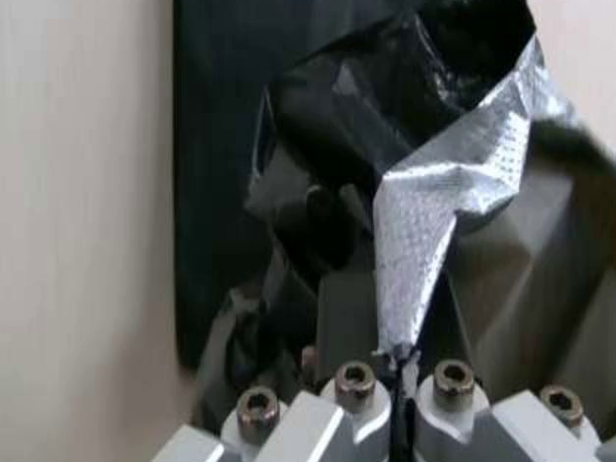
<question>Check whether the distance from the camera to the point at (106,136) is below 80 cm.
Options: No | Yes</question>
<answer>Yes</answer>
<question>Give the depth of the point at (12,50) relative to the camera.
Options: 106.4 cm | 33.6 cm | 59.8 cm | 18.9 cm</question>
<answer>33.6 cm</answer>
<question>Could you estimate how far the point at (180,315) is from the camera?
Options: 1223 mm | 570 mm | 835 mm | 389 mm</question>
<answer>389 mm</answer>
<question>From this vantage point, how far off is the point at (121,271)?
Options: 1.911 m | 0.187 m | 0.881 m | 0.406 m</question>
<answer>0.406 m</answer>
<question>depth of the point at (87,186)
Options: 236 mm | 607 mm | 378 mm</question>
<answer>378 mm</answer>
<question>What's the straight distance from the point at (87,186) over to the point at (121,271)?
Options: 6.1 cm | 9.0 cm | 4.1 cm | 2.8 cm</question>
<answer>6.1 cm</answer>
